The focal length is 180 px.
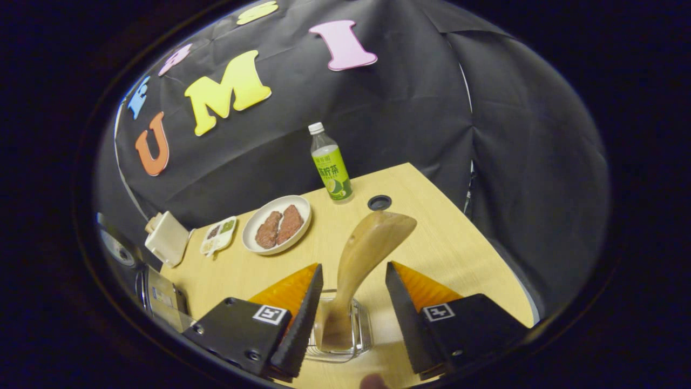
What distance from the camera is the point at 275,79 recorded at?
1.298 feet

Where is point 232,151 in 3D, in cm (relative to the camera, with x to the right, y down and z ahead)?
(-41.2, -18.8, 49.6)

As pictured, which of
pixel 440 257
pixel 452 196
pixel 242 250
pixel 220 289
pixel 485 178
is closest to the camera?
pixel 440 257

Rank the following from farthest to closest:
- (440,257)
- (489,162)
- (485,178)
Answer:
(485,178) > (489,162) > (440,257)

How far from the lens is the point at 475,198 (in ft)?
2.362

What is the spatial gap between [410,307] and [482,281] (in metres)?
0.187

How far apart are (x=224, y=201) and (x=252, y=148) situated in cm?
29.1

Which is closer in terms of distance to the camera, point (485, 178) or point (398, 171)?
point (398, 171)

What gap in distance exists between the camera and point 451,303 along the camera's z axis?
0.203 feet

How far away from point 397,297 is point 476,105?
777 mm

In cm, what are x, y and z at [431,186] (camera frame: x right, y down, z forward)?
(19.3, -3.0, 37.1)

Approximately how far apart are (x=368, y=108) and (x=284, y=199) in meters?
0.424

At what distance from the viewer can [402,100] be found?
1.620ft

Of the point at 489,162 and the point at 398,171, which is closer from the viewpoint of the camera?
the point at 398,171

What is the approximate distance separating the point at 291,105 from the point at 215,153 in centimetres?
34.9

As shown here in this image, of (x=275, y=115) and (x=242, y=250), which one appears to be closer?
(x=242, y=250)

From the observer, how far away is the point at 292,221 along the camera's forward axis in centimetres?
39.1

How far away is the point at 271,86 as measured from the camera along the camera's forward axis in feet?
1.343

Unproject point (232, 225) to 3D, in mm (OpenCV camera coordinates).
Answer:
(-369, 97, 458)

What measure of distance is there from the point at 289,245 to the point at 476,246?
34.9cm

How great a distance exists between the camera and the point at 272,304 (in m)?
0.075

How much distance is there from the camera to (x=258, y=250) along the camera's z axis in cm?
33.7

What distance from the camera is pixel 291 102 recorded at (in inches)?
17.89
